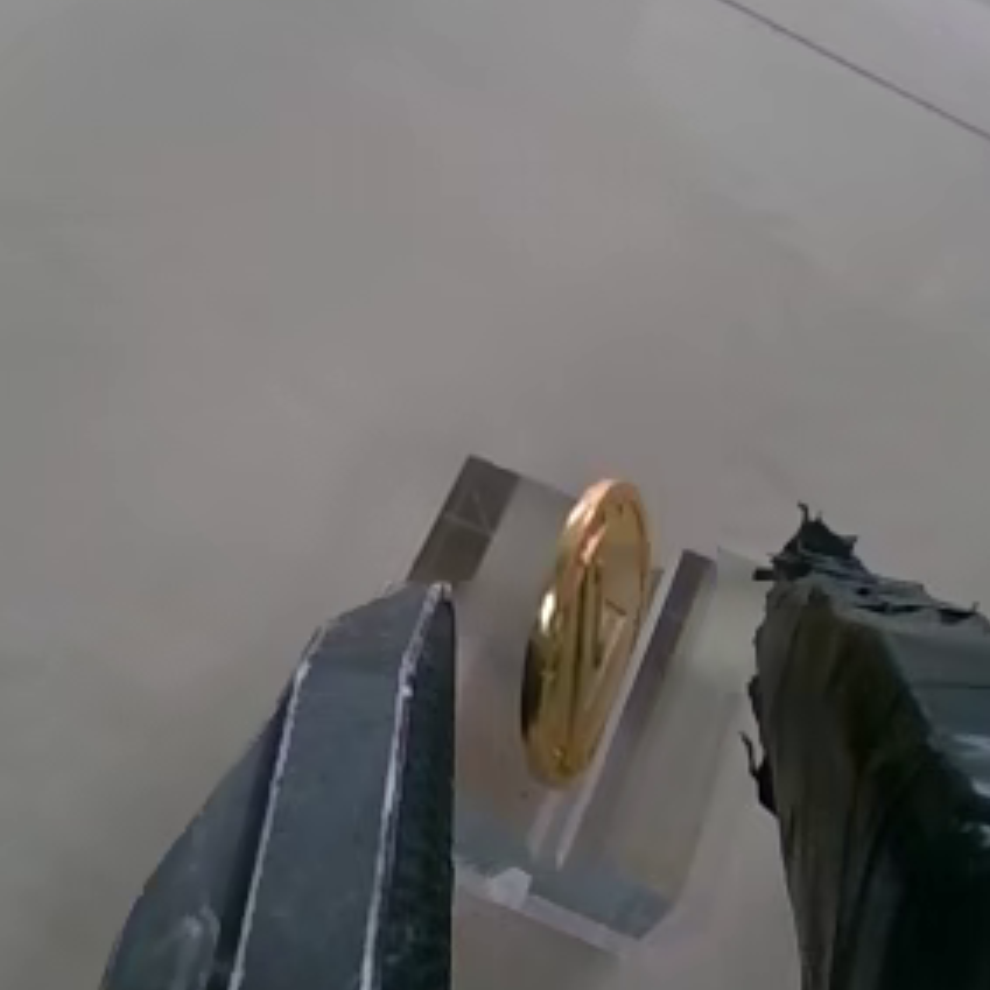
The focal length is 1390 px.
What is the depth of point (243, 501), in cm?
13.1
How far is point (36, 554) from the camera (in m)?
0.125
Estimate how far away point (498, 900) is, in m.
0.113
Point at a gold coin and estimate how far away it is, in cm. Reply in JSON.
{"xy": [585, 624], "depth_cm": 11.7}
